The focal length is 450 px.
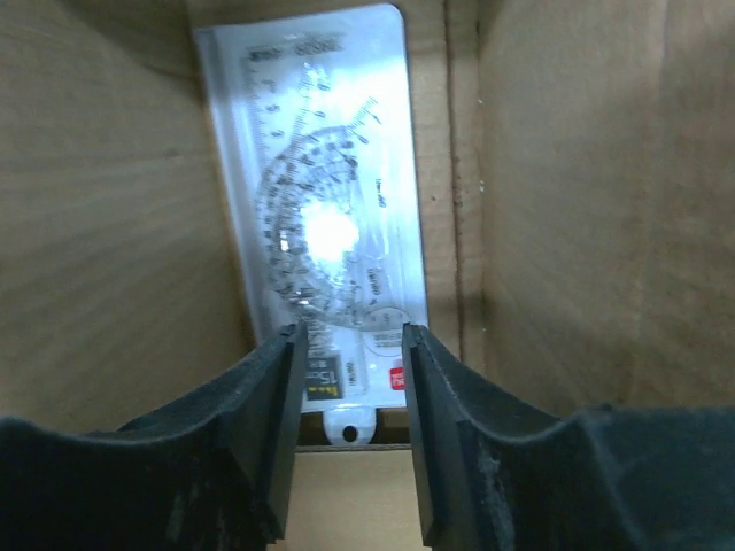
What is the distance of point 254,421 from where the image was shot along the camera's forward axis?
0.088 m

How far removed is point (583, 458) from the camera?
0.106 ft

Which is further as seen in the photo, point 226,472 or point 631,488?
point 226,472

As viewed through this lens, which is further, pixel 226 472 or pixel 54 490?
pixel 226 472

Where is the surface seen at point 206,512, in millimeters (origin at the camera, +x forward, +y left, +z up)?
(64, 24, -34)

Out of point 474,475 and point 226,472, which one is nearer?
point 474,475

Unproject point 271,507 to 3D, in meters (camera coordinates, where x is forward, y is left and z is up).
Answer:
(0.101, 0.022, -0.052)

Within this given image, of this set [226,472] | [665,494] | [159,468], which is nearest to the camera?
[665,494]

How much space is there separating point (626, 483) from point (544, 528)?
1.2 cm

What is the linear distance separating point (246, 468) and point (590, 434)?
68 millimetres

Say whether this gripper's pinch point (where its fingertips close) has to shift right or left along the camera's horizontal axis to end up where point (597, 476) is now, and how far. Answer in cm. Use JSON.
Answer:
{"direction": "right", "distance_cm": 2.2}

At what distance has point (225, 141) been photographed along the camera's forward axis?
0.200 meters

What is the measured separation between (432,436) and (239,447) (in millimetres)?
36

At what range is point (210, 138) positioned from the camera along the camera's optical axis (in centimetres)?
19.7

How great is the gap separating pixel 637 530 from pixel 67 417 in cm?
13.5

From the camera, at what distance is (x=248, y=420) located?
0.278 ft

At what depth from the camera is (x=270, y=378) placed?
102 millimetres

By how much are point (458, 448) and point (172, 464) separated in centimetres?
3.6

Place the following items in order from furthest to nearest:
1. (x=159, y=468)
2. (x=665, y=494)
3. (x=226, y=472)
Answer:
(x=226, y=472)
(x=159, y=468)
(x=665, y=494)

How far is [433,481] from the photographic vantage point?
86 mm

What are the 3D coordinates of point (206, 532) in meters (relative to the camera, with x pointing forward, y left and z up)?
(0.068, 0.025, -0.039)

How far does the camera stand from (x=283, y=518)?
115 millimetres

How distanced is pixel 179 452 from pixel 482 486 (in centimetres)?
3.7

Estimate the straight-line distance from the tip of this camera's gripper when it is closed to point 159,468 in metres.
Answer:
0.100

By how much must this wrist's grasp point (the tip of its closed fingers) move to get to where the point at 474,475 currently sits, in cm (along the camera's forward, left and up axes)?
(-9.7, -1.8, -0.4)

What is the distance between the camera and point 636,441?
32 millimetres
